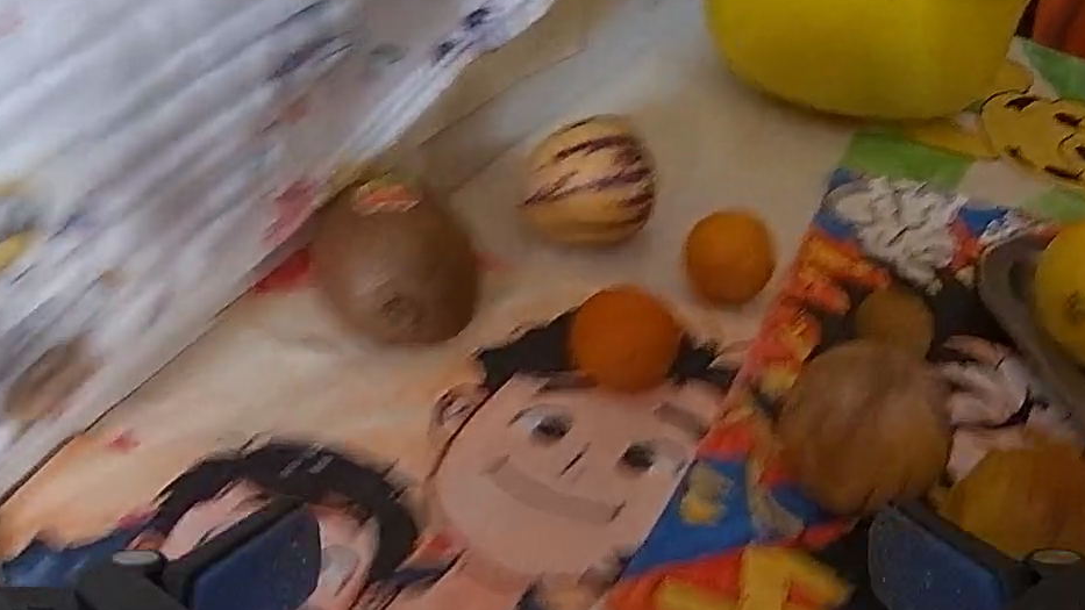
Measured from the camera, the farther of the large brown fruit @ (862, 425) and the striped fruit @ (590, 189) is the striped fruit.
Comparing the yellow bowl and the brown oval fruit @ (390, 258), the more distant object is the yellow bowl.
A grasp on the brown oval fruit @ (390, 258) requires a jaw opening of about 0.058 m.
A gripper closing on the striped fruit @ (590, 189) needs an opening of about 0.047 m.
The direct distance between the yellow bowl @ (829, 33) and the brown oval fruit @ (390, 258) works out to 0.242 m.
